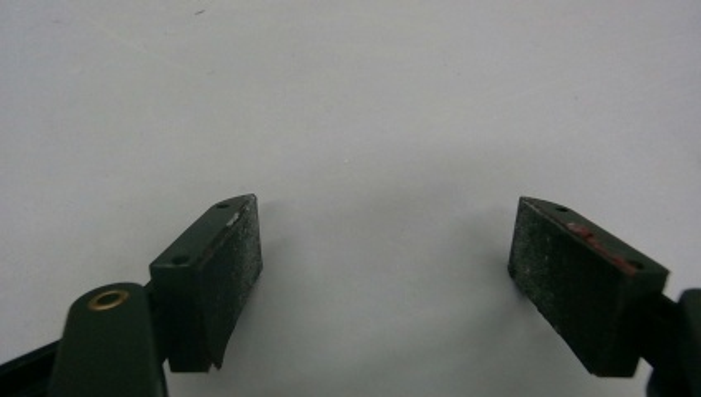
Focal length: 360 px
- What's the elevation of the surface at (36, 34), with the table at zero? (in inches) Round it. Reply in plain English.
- It's 0 in up.
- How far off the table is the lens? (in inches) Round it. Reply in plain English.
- The camera is at 4 in.
